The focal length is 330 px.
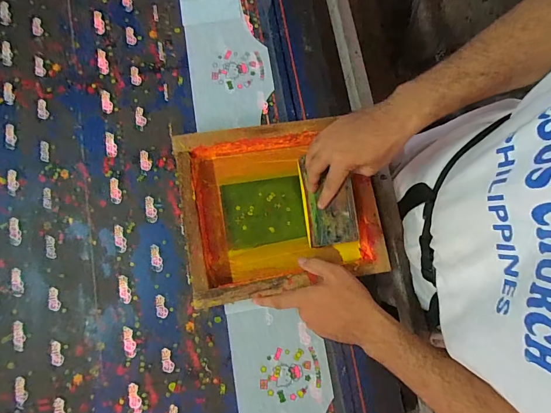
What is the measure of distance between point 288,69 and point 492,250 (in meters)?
0.45

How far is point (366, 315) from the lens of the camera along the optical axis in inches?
16.40

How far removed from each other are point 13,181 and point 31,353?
264 mm

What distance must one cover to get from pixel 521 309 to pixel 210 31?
59.7 cm

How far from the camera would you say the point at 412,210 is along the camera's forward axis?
1.591 ft

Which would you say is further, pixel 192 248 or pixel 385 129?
pixel 192 248

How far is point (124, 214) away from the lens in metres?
0.52

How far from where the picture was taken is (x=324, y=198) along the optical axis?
0.47m

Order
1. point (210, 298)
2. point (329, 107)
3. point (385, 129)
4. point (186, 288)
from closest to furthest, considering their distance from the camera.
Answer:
point (385, 129) < point (210, 298) < point (186, 288) < point (329, 107)

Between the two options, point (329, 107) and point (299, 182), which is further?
point (329, 107)

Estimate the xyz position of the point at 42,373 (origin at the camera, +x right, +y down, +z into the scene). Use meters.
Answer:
(-0.335, 0.240, 0.481)

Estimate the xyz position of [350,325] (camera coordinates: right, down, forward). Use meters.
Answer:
(0.094, 0.150, 0.420)

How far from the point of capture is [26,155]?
538 millimetres

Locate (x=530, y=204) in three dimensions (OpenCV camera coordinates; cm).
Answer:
(19.9, -0.2, 26.1)

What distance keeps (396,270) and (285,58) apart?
413 mm

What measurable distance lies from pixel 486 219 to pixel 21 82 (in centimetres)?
70.8

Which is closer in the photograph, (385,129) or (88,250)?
(385,129)

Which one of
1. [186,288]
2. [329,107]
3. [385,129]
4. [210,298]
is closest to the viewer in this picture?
[385,129]

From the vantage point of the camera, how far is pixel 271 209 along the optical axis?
537mm

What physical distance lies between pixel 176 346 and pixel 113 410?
0.12m

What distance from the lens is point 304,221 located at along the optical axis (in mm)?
536

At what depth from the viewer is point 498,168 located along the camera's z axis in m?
0.30

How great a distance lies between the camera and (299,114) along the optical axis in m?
0.58
